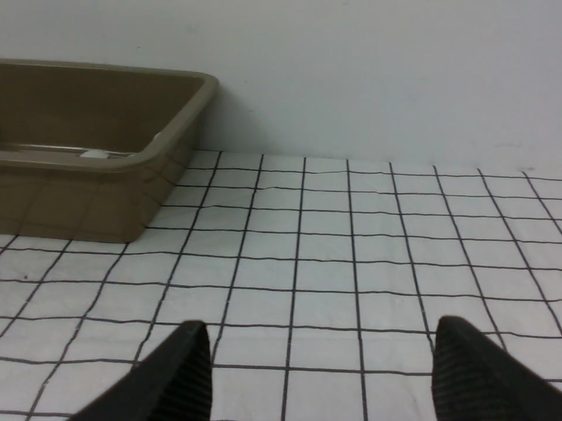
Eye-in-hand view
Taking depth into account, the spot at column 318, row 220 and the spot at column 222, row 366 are 19 cm apart.
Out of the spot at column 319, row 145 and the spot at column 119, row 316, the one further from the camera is the spot at column 319, row 145.
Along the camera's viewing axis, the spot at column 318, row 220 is 49 cm out.
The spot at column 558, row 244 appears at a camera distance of 47 cm.
